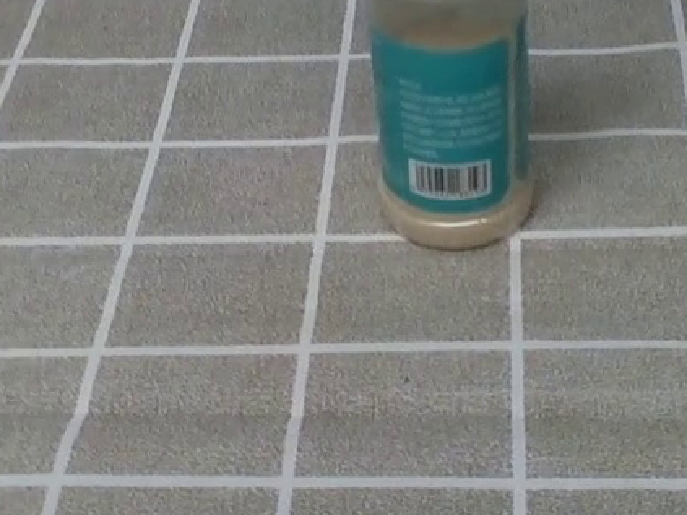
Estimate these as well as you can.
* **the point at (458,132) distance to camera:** 36.7 cm
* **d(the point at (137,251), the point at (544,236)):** 11.3 cm
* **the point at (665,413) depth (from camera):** 34.4 cm
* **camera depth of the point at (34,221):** 42.3 cm
